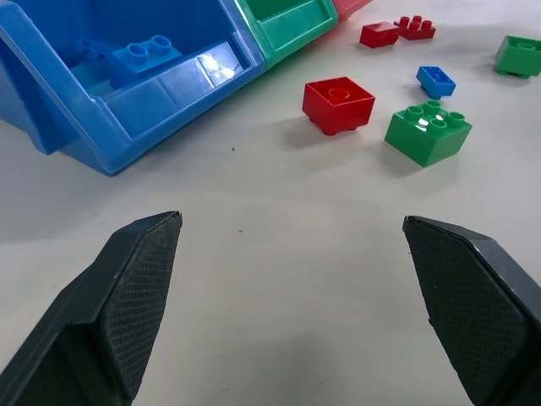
**how far past the spot at pixel column 172, row 162 is the spot at pixel column 347, row 51, depth-wise
[cm] Just the number.**
12.9

**Along the viewing direction, how far away is the spot at pixel column 500, row 74, in cm? Just the number.**
28.7

**Depth reading at the spot at pixel column 235, row 64, in cm? Just the number.**
19.7

